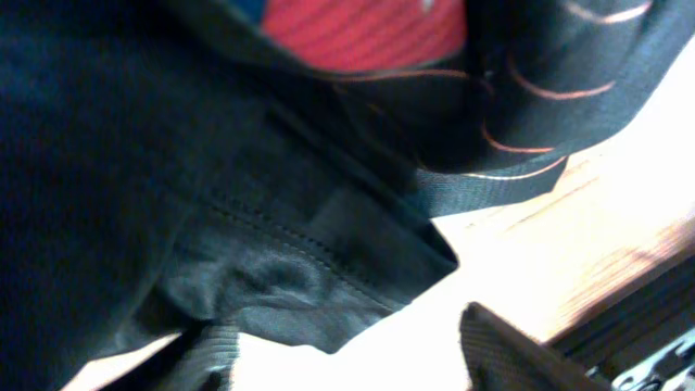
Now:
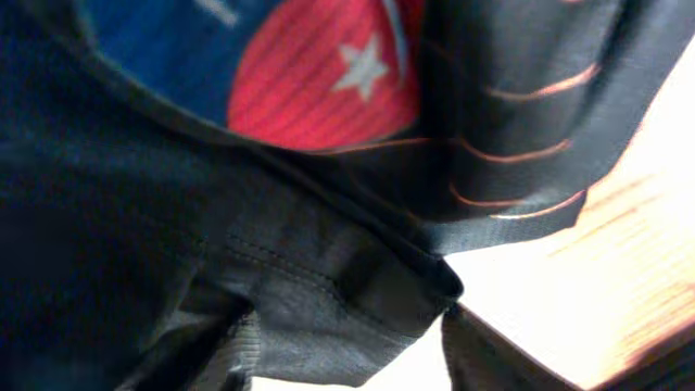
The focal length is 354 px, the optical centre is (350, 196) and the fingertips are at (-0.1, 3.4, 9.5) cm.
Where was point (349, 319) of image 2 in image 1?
[341, 286]
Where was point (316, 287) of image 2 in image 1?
[305, 254]
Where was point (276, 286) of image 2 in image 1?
[261, 246]
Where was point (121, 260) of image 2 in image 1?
[85, 202]
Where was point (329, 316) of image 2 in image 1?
[318, 283]
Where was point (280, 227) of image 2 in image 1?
[269, 181]
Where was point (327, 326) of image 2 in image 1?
[312, 289]
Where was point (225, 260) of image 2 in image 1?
[206, 216]
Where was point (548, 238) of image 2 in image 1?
[521, 205]
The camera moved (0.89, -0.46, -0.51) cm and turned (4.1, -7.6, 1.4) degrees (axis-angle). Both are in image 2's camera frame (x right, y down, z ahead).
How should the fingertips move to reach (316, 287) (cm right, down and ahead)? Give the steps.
Match in image 1: (305, 254)
Lens distortion: small
With the camera's turn undone = (305, 254) rotated by (-4.1, 7.6, -1.4) degrees = (354, 280)
Disparity in x = 354 - 316 = 38 px
Pixels from centre = 354 - 350 = 4 px
Depth = (focal length * move right - pixels from centre * move ahead) / disparity = (354 * 0.89 - 4 * (-0.51)) / 38 = (315.06 - (-2.04)) / 38 = 317.1 / 38 = 8.3 cm
Right of the camera = (x - centre x) * depth / focal length = (316 - 350) * 8.3 / 354 = -0.8 cm
Down from the camera = (y - centre y) * depth / focal length = (287 - 196) * 8.3 / 354 = 2.1 cm
Offset = (right, down, depth) - fingertips = (-0.8, 2.1, 8.3) - (-0.1, 3.4, 9.5) = (-0.7, -1.3, -1.2) cm
Between the fingers? maybe
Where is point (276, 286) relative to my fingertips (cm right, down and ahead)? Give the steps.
Match in image 1: (261, 246)
Lens distortion: small
With the camera's turn undone = (261, 246) rotated by (-4.1, 7.6, -1.4) degrees = (310, 272)
Disparity in x = 310 - 276 = 34 px
Pixels from centre = 310 - 350 = -40 px
Depth = (focal length * move right - pixels from centre * move ahead) / disparity = (354 * 0.89 - (-40) * (-0.51)) / 34 = (315.06 - 20.4) / 34 = 294.66 / 34 = 8.7 cm
Right of the camera = (x - centre x) * depth / focal length = (276 - 350) * 8.7 / 354 = -1.8 cm
Down from the camera = (y - centre y) * depth / focal length = (286 - 196) * 8.7 / 354 = 2.2 cm
Offset = (right, down, depth) - fingertips = (-1.8, 2.2, 8.7) - (-0.1, 3.4, 9.5) = (-1.7, -1.2, -0.8) cm
Between the fingers? maybe
